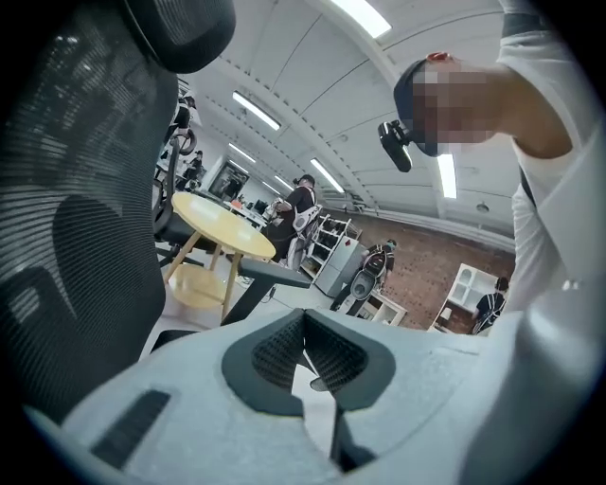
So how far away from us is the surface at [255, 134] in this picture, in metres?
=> 3.647 m.
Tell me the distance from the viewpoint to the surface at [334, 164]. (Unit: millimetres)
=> 3095 mm.
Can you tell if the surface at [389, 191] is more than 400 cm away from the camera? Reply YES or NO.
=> NO.
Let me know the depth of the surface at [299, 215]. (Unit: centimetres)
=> 159.7 cm.
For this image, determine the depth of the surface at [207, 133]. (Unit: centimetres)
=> 436.1 cm.
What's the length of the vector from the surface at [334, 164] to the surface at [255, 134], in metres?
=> 2.691 m.
